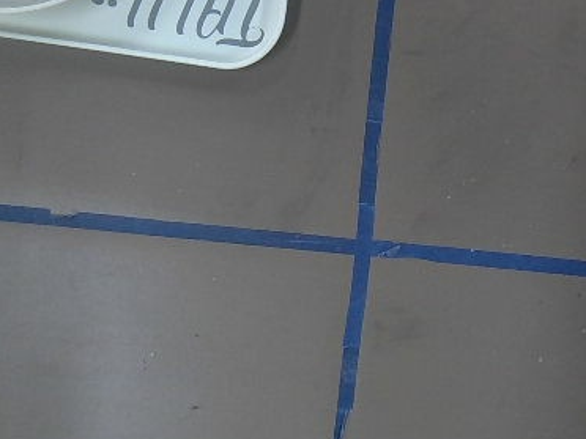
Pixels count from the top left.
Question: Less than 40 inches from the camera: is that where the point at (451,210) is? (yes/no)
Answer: Yes.

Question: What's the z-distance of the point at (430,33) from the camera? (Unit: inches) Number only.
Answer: 17.4

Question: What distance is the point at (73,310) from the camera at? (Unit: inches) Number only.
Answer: 17.8

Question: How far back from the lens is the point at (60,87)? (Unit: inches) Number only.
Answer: 17.8

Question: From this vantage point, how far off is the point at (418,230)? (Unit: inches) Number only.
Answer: 17.5

